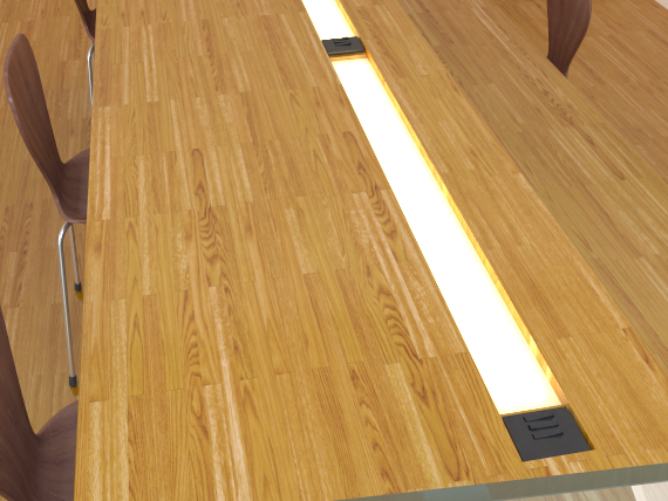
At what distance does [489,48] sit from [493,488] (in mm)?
2499

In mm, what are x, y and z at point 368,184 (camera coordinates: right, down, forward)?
(61, -116, 1840)

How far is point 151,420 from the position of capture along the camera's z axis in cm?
131

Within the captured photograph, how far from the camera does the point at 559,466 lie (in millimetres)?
1197

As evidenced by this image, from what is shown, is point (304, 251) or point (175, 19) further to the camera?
point (175, 19)

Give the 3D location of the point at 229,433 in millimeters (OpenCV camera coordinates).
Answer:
(-130, 227, 1283)

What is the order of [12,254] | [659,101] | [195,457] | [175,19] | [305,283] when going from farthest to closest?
1. [659,101]
2. [12,254]
3. [175,19]
4. [305,283]
5. [195,457]

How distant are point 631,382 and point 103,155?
3.65ft

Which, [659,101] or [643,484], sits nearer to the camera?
[643,484]

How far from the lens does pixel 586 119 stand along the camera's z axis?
278cm

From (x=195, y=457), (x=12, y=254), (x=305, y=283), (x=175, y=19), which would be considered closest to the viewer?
(x=195, y=457)

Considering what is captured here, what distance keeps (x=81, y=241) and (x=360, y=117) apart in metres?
1.13

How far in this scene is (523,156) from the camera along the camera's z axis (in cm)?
261

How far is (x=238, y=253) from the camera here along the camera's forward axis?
5.44 feet

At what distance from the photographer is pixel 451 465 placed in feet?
3.97

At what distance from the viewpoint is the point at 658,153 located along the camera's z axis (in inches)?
155

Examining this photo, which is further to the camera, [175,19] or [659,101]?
[659,101]

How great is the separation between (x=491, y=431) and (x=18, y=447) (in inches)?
27.1

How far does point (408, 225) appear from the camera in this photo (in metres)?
1.71

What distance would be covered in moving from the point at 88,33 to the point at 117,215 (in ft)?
5.23

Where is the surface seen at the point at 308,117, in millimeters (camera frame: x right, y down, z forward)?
(-49, -264, 2100)

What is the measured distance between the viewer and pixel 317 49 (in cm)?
243

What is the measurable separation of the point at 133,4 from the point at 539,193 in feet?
3.84
